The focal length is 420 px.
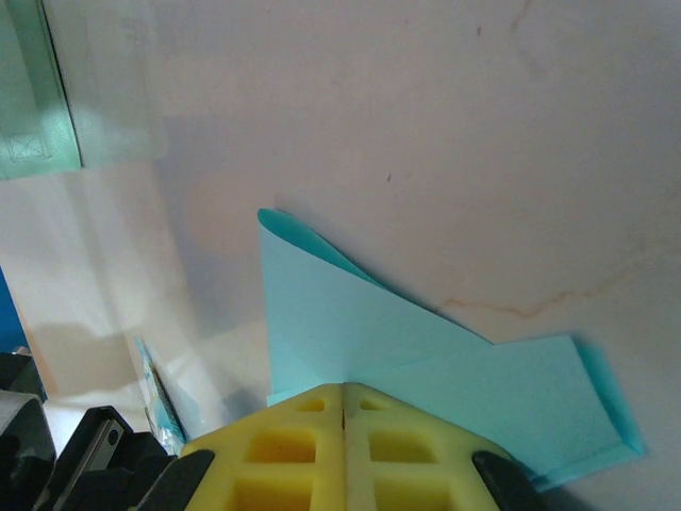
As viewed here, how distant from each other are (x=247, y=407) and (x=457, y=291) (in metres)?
0.143

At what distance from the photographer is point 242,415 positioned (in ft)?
0.633

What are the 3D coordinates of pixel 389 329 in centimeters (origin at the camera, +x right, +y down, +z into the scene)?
(1.0, 1.4, 7.9)

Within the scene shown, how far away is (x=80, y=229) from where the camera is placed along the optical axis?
67.4 centimetres

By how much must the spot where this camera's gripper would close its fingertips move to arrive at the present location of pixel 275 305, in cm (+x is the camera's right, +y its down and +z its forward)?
(-1.9, -2.0, 2.2)

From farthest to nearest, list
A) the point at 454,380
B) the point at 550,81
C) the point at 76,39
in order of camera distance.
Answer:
1. the point at 76,39
2. the point at 454,380
3. the point at 550,81

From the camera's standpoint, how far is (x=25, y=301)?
632 mm

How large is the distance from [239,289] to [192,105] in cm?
6.3

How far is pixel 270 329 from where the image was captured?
12.3cm

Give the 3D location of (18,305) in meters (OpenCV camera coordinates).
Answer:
(-0.485, 0.075, 0.628)

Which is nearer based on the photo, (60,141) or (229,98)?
(229,98)

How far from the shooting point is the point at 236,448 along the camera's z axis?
2.54 inches

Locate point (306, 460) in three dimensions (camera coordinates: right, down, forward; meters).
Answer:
(-0.005, 0.036, 0.073)

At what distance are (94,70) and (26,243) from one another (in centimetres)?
50.3

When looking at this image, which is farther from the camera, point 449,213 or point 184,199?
point 184,199

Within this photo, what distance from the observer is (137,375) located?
0.672 metres

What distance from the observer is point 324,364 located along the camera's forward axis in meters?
0.104

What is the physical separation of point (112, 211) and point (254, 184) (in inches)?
12.89

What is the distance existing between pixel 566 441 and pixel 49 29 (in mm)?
511

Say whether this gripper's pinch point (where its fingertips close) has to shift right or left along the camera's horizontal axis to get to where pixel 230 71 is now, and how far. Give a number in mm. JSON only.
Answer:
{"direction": "left", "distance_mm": 29}

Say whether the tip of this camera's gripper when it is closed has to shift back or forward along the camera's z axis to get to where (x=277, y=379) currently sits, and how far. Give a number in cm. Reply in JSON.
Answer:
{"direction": "forward", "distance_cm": 3.7}

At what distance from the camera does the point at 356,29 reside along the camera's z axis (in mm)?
66

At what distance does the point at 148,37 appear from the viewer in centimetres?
15.4

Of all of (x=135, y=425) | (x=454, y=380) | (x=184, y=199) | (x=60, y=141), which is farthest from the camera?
(x=135, y=425)

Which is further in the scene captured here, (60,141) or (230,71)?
(60,141)

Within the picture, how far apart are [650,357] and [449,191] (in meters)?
0.031

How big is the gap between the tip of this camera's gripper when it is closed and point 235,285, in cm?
7.1
